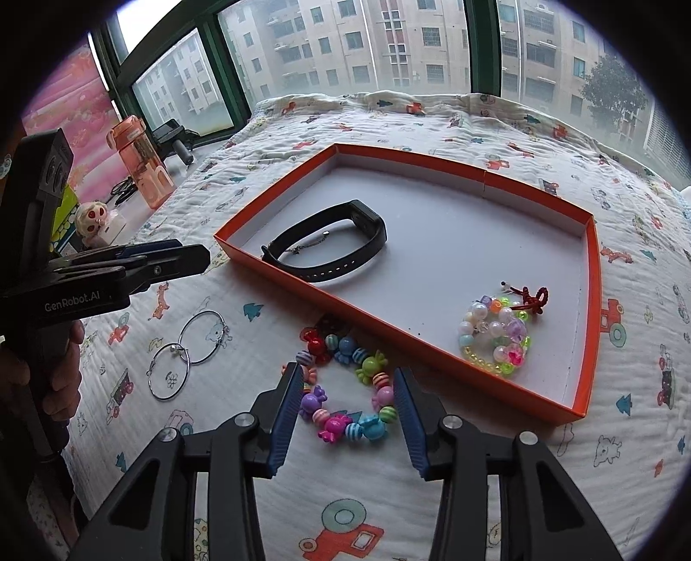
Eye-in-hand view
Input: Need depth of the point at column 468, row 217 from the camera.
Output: ~0.214 m
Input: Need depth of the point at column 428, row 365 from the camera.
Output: ~0.144 m
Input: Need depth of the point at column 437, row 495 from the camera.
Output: ~0.103 m
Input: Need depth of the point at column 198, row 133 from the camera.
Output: ~0.640 m
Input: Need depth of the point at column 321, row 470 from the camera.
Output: ~0.122 m
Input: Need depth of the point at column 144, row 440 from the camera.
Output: ~0.140 m
